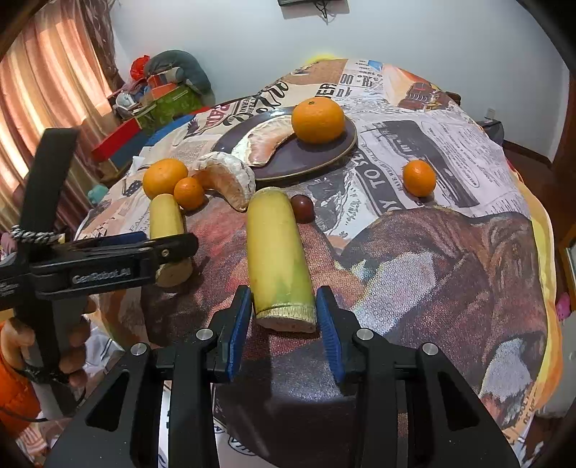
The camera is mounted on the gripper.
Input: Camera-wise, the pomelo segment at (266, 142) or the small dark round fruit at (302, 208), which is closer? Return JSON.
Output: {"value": "small dark round fruit"}
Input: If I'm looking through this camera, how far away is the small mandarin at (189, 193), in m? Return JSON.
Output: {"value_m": 0.219}
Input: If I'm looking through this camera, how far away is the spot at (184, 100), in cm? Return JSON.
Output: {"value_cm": 132.7}
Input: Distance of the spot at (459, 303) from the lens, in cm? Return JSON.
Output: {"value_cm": 11.4}
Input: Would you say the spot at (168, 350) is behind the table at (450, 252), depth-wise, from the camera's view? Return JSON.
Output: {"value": false}
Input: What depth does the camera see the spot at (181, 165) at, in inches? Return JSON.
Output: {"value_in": 9.7}
